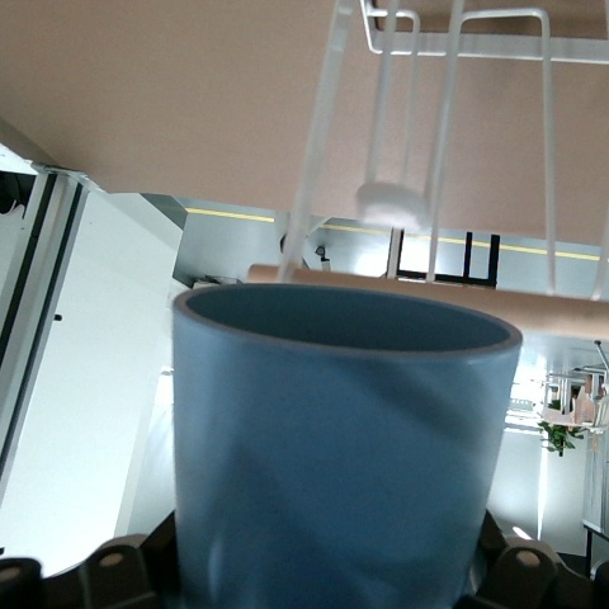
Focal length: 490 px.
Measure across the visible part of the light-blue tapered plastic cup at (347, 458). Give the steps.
True size ≈ 6.4 cm
Edge pixels: (174, 438), (493, 475)
Apparent size = sqrt((493 - 174)^2 + (475 - 438)^2) = 321 px
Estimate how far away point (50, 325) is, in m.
0.560
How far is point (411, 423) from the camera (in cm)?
8.1
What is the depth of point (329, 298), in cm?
14.0
